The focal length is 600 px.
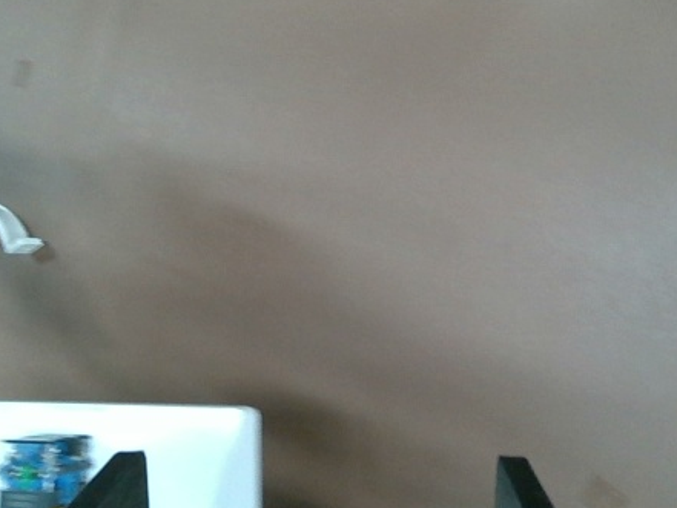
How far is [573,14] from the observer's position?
0.463 metres

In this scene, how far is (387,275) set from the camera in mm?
498

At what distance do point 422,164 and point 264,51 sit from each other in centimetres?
19.1

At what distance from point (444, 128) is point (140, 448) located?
333 millimetres

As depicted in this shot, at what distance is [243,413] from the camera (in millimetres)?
295

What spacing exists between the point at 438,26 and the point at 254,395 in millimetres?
358

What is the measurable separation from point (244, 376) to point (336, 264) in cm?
13.2

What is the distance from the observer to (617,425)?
0.427 metres

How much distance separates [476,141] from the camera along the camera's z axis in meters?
0.482

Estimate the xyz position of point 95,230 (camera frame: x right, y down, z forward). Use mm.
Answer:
(-244, -23, 609)

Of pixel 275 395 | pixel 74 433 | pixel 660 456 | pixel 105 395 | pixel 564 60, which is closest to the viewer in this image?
pixel 74 433

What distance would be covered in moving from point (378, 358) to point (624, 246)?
21.2cm

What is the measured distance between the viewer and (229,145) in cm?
56.2

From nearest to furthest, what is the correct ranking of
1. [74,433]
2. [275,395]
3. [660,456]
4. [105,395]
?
[74,433] < [660,456] < [275,395] < [105,395]

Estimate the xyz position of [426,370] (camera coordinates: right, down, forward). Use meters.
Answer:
(0.071, 0.095, 0.480)

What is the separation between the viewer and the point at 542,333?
17.75 inches

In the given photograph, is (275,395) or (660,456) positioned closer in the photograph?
(660,456)

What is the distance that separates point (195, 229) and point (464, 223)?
0.829ft

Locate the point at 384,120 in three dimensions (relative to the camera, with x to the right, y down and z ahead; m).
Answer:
(0.040, -0.115, 0.511)

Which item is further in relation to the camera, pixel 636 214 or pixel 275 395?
pixel 275 395

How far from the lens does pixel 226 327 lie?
1.795ft

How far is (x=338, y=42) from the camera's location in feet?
1.746

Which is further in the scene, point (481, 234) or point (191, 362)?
point (191, 362)
